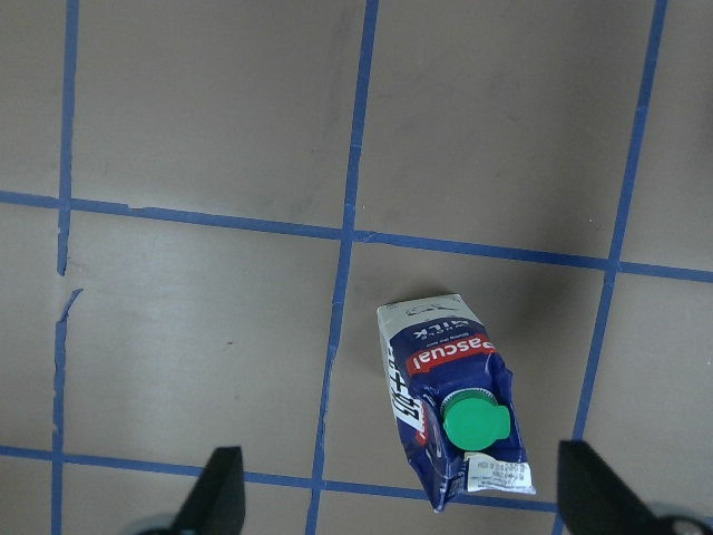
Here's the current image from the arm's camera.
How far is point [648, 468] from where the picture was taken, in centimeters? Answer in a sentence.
Point [648, 468] appears at a camera distance of 49.3 centimeters.

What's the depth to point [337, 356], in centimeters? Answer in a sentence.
The estimated depth of point [337, 356] from the camera is 47.0 centimeters.

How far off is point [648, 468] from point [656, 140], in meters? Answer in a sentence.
The Euclidean distance from point [656, 140] to point [648, 468] measures 0.308 meters.

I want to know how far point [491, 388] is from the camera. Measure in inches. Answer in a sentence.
Looking through the camera, point [491, 388] is about 11.3 inches away.

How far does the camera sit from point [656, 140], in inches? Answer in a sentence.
The estimated depth of point [656, 140] from the camera is 17.3 inches.

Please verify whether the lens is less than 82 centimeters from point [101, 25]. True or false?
True.

